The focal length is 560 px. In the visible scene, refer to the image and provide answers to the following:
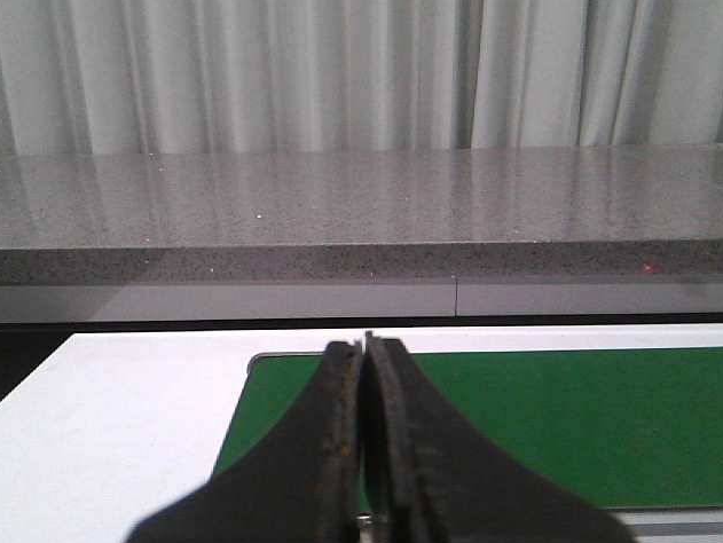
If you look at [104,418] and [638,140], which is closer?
[104,418]

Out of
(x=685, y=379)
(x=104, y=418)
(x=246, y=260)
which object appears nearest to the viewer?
(x=685, y=379)

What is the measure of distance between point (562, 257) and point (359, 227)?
0.216 meters

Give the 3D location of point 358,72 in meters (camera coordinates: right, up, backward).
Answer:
(-0.007, 0.394, -1.101)

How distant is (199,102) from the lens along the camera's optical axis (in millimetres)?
1124

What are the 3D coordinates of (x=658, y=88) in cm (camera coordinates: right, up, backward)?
(59.5, 36.7, -112.2)

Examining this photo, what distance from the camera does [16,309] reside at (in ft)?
2.036

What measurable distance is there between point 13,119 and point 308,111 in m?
0.589

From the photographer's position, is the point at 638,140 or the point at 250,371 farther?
the point at 638,140

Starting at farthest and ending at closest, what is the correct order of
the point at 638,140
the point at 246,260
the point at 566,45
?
1. the point at 638,140
2. the point at 566,45
3. the point at 246,260

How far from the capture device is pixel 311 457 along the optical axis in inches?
2.90

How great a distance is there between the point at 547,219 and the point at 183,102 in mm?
792

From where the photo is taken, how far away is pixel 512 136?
1148 millimetres

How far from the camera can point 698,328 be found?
585 millimetres

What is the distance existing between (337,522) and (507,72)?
115.6cm

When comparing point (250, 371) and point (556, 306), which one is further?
point (556, 306)

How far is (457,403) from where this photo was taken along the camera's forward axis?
0.357 meters

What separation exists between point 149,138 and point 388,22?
0.536 metres

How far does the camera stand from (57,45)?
1084 mm

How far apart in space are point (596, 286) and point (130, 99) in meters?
0.958

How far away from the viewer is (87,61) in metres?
1.082

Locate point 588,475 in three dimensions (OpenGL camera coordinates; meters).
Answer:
(0.116, -0.105, -0.296)

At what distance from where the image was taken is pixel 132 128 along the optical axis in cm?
114.2
